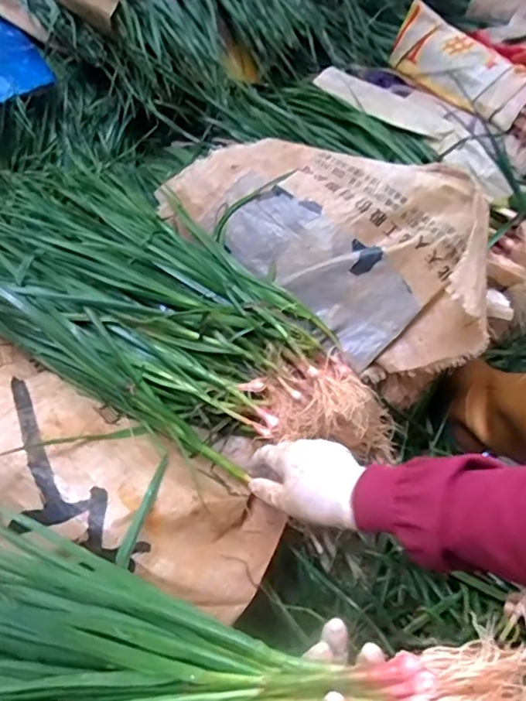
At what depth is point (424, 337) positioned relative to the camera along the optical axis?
68.4 centimetres

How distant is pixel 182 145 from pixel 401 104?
403 millimetres

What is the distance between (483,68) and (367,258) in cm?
56.5

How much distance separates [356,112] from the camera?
926mm

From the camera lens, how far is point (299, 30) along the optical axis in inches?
39.89

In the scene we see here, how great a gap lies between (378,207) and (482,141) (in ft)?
1.168

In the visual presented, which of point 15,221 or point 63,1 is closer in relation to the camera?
point 15,221

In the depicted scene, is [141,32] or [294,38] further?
[294,38]

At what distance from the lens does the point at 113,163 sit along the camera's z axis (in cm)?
81.1

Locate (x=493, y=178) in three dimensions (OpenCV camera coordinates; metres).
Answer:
(0.384, -0.287, 0.892)

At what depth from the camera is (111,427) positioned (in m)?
0.581

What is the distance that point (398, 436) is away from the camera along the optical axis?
73.4 centimetres

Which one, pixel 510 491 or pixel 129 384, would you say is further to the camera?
pixel 129 384

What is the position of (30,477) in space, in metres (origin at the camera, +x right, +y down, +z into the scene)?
(-0.222, 0.121, 0.510)

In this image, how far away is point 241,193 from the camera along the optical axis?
719 mm

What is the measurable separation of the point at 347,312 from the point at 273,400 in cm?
16.3

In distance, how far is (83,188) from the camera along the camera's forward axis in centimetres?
74.8

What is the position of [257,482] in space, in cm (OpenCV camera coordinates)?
(-0.5, 13.4, 54.3)

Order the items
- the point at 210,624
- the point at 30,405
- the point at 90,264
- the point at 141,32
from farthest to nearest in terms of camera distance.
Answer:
the point at 141,32 → the point at 90,264 → the point at 30,405 → the point at 210,624

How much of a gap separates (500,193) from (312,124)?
1.120ft

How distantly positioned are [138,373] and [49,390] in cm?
9.5

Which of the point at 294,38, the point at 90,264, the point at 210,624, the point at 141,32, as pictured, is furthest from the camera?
the point at 294,38

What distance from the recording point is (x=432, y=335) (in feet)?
2.229
